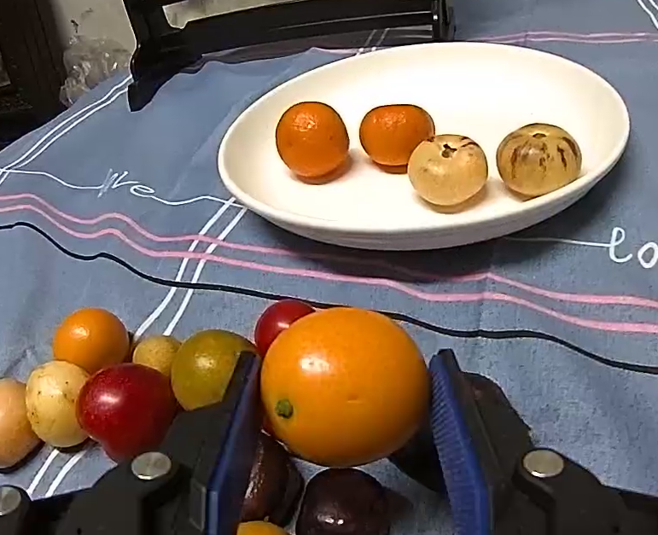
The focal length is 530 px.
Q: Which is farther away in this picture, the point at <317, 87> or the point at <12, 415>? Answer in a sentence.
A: Of the point at <317, 87> and the point at <12, 415>, the camera is farther from the point at <317, 87>.
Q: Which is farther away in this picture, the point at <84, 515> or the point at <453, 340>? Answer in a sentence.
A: Of the point at <84, 515> and the point at <453, 340>, the camera is farther from the point at <453, 340>.
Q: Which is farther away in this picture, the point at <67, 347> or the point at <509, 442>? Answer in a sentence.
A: Of the point at <67, 347> and the point at <509, 442>, the camera is farther from the point at <67, 347>.
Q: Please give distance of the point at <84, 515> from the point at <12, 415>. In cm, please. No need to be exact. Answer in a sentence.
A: The point at <84, 515> and the point at <12, 415> sit about 18cm from each other.
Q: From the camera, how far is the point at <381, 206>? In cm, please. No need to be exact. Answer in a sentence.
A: From the viewpoint of this photo, the point at <381, 206> is 29cm away.
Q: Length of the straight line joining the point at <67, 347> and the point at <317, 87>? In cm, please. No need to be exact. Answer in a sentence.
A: The estimated distance from the point at <317, 87> to the point at <67, 347> is 27cm.
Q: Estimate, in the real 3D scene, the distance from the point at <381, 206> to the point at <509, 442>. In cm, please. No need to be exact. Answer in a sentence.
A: The 3D distance between the point at <381, 206> and the point at <509, 442> comes to 21cm.
